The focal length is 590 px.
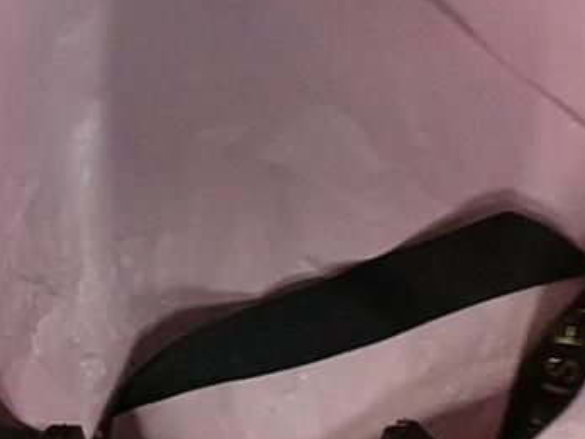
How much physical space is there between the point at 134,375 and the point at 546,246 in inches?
5.09

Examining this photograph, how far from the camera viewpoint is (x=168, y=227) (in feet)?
0.525

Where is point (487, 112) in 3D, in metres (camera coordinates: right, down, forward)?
(0.053, -0.028, 0.151)

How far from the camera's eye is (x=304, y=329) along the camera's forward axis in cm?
16.9

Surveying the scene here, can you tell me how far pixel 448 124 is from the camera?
151 mm

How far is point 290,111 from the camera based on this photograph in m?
0.147

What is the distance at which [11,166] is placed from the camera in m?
0.162

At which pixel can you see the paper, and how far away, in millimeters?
[209,75], 143 millimeters

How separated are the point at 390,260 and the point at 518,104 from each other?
5.6cm

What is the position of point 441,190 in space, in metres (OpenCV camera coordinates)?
(0.041, -0.007, 0.158)

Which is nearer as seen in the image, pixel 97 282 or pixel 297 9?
pixel 297 9

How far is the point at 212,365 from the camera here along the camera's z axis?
0.173 m

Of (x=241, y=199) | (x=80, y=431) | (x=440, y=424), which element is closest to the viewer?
(x=80, y=431)

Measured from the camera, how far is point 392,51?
142 millimetres

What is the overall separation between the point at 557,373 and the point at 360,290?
0.225 feet

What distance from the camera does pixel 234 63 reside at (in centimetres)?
14.2

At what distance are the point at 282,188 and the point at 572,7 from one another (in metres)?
0.096

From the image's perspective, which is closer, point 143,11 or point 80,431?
point 80,431
